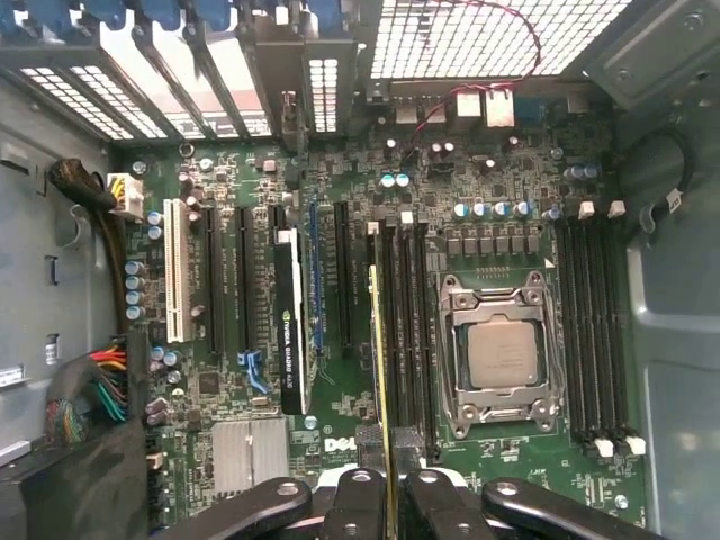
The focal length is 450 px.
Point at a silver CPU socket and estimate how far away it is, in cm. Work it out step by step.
Pixel: (500, 354)
Edges: (494, 289), (504, 420)
Size in pixels = √((504 - 494)² + (420 - 289)²) = 131 px
Actual size ≈ 8.2 cm
Distance = focal length · actual size / size in pixels = 450 · 8.2 / 131 = 28.2 cm
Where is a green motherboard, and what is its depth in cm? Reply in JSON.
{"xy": [371, 180], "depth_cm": 28.7}
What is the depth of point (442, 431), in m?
0.28
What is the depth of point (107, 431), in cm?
21.8
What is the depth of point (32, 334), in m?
0.20
